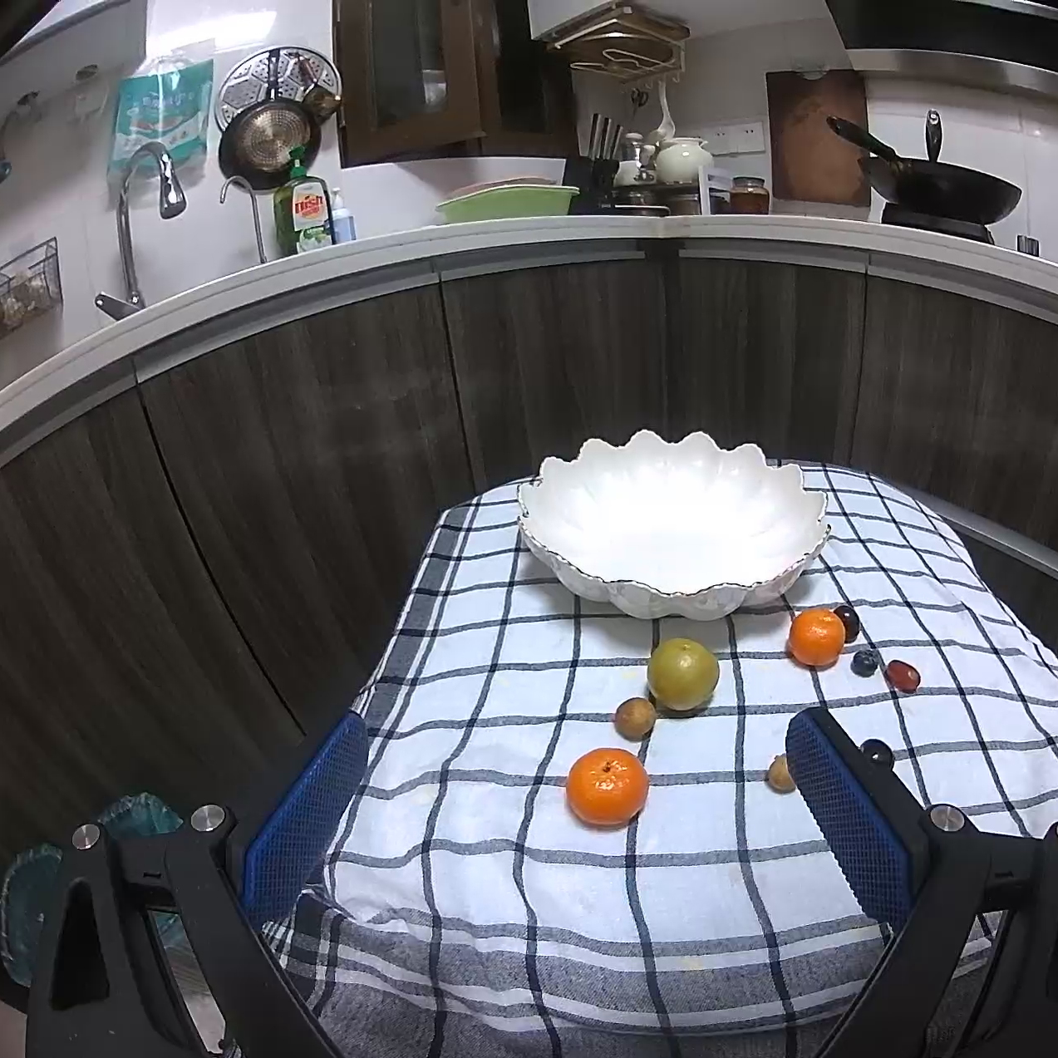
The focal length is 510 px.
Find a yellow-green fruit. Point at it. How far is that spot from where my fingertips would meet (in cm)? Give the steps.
Where the fingertips would meet: pixel (573, 698), depth ≈ 13.1 cm
Yellow-green fruit: pixel (681, 669), depth ≈ 31.2 cm
Ahead = object depth − fingertip depth = 31.2 − 13.1 = 18.1 cm
Right of the fingertips ≈ 6.8 cm
Down from the fingertips ≈ 3.1 cm
Total distance = √(ahead² + right² + down²) = √(18.1² + 6.8² + 3.1²) = 19.6 cm
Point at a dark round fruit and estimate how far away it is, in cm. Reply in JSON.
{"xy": [903, 676], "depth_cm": 31.1}
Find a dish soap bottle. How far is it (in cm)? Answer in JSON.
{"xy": [302, 219], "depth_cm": 71.0}
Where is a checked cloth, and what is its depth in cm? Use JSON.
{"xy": [469, 932], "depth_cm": 20.8}
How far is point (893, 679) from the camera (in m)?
0.317
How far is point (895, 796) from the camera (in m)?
0.068
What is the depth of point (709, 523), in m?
0.521
